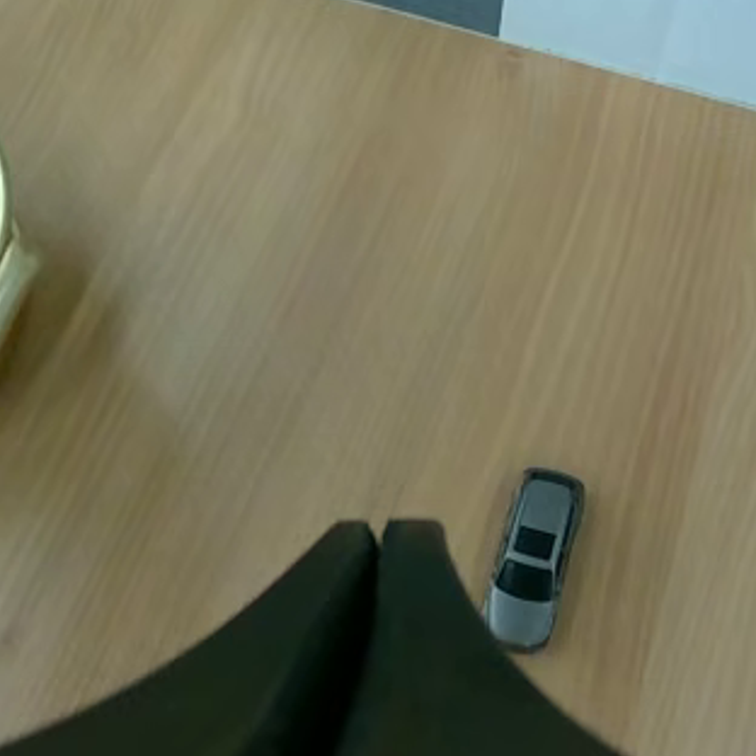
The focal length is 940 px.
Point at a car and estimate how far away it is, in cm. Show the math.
Pixel: (546, 510)
Edges: (500, 551), (566, 568)
Size in the image = √((566 - 500)² + (568 - 551)²) = 68 px
True size ≈ 2.5 cm
Depth = focal length × true size / size in the image = 940 × 2.5 / 68 = 34.6 cm
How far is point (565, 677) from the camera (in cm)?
34.2
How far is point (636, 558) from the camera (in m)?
0.36
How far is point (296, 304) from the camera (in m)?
0.41
